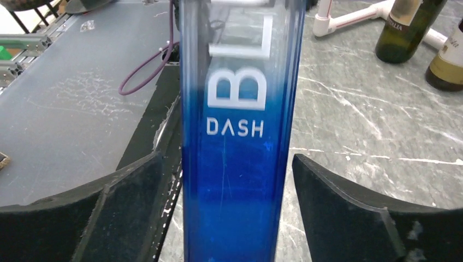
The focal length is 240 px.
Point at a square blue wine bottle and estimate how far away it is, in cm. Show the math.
Location: (242, 34)
Endpoints: (183, 131), (290, 131)
Size in pixels = 290 - 183 = 107 px
Real size ≈ 5.0 cm
Distance = focal length · real size / size in pixels = 240 · 5.0 / 107 = 11.2 cm
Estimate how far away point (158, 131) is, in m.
0.436
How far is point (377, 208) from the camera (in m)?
0.065
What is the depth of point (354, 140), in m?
0.394
